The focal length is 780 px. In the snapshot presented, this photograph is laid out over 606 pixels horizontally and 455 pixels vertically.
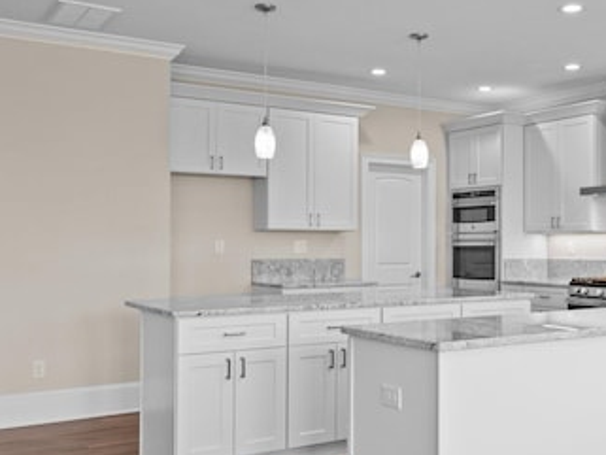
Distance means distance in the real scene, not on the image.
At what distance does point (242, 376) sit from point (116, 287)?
201cm

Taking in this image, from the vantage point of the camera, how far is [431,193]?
309 inches

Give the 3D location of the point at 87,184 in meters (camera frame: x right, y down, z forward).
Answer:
(-1.48, -0.30, 5.73)

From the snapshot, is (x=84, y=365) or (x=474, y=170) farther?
(x=474, y=170)

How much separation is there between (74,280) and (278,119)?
2.11 m

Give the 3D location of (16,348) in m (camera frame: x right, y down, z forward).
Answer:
(-1.89, 0.81, 5.53)

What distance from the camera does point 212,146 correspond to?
642cm

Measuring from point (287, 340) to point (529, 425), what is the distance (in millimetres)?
1708

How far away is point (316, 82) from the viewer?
7.06 meters

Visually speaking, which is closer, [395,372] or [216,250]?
[395,372]

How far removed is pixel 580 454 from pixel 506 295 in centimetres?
198

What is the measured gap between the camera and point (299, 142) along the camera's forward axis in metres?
6.74

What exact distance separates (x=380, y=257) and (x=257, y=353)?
356cm

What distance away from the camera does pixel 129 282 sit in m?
5.85

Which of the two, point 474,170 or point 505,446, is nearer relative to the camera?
point 505,446

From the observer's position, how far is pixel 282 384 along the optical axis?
421cm

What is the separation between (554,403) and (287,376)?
1.73m

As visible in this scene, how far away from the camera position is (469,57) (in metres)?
5.91

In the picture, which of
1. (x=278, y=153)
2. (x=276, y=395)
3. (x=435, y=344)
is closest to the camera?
(x=435, y=344)

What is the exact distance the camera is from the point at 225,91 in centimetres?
644

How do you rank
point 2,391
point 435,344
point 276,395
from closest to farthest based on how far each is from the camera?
point 435,344 → point 276,395 → point 2,391

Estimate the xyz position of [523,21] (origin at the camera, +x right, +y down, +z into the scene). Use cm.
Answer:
(142, -133, 489)

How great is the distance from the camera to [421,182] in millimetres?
7859
